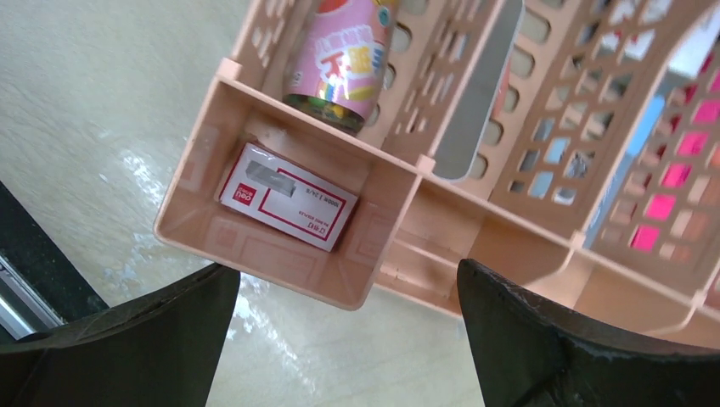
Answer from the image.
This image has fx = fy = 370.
To reach the basket seen at (583, 216), the hand has to go right.
The forward distance from the fingertips along the tool axis to the basket seen at (583, 216) is 1.1 inches.
